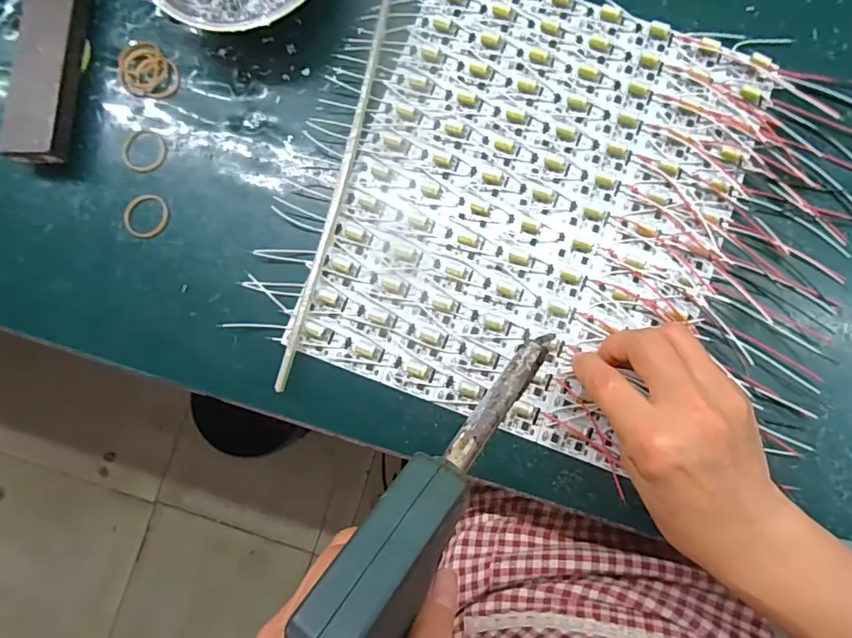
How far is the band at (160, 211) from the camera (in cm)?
33.6
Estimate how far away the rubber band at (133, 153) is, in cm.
34.2
